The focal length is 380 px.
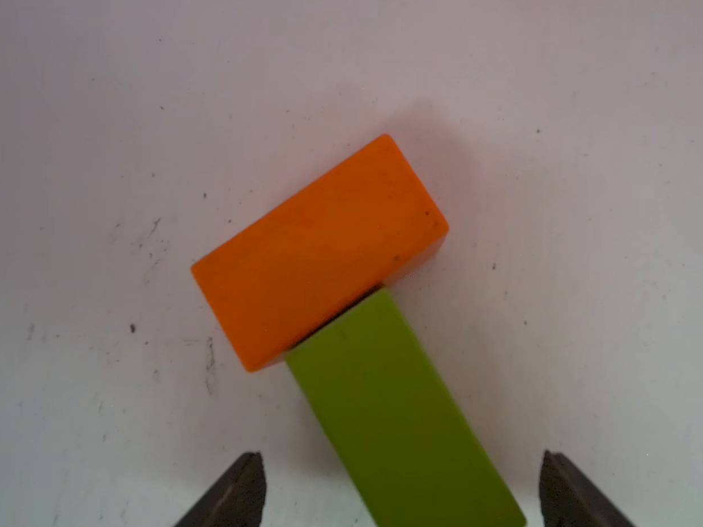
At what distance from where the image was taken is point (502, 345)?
114 millimetres

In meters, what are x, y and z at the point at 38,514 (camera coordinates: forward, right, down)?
(0.125, -0.091, 0.070)

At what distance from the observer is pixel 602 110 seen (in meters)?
0.119

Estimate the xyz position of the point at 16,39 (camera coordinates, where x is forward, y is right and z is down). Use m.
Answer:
(0.147, -0.115, -0.073)

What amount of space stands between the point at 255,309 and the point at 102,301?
64 millimetres

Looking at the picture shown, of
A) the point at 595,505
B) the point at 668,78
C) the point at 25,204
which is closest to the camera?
the point at 595,505

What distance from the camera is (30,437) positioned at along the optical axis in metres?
0.128

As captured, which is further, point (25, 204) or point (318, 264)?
point (25, 204)

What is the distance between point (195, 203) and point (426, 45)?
93 mm

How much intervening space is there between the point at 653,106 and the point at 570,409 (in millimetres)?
99

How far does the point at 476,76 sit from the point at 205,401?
133 mm

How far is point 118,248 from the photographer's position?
0.436ft

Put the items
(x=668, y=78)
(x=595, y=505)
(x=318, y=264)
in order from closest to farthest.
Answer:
(x=595, y=505)
(x=318, y=264)
(x=668, y=78)

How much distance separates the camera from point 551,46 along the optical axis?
4.87 inches

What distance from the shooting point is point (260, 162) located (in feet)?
0.428

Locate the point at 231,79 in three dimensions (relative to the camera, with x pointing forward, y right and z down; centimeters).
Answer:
(13.6, -4.0, -5.9)

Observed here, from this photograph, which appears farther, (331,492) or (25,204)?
(25,204)

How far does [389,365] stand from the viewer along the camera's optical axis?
0.091m

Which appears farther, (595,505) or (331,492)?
(331,492)

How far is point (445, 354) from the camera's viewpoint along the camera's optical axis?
0.382 ft

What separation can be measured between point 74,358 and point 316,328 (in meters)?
0.085

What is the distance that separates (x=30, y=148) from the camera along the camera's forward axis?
14.1cm

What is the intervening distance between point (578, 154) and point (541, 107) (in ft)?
0.064
